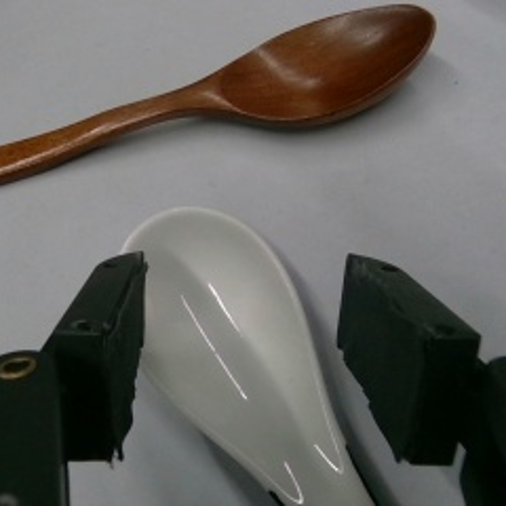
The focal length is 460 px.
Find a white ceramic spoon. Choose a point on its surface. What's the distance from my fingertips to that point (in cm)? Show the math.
Where the fingertips would meet: pixel (234, 279), depth ≈ 11.2 cm
White ceramic spoon: pixel (230, 363), depth ≈ 9.7 cm
Ahead = object depth − fingertip depth = 9.7 − 11.2 = -1.5 cm
Right of the fingertips ≈ -0.2 cm
Down from the fingertips ≈ 1.7 cm
Distance = √(ahead² + right² + down²) = √((-1.5)² + (-0.2)² + 1.7²) = 2.3 cm
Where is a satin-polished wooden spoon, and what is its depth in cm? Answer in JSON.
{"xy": [323, 70], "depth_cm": 13.9}
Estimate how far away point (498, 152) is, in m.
0.131
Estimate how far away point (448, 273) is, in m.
0.118
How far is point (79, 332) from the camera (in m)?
0.067
